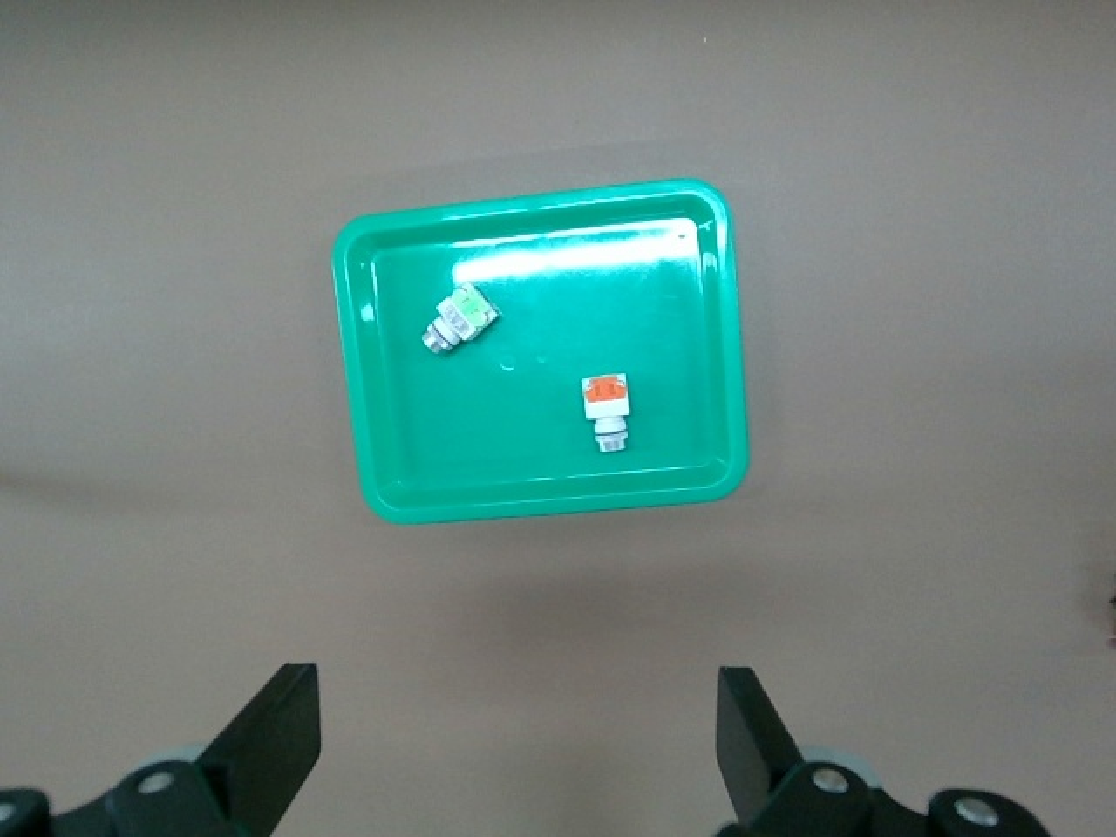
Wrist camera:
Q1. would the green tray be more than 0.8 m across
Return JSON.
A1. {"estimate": false}

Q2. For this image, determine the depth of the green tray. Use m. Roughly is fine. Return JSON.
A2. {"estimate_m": 0.58}

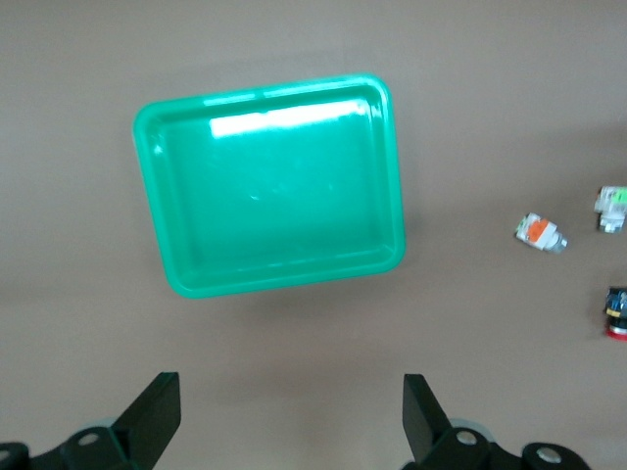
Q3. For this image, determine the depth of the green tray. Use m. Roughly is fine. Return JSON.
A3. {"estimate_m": 0.52}

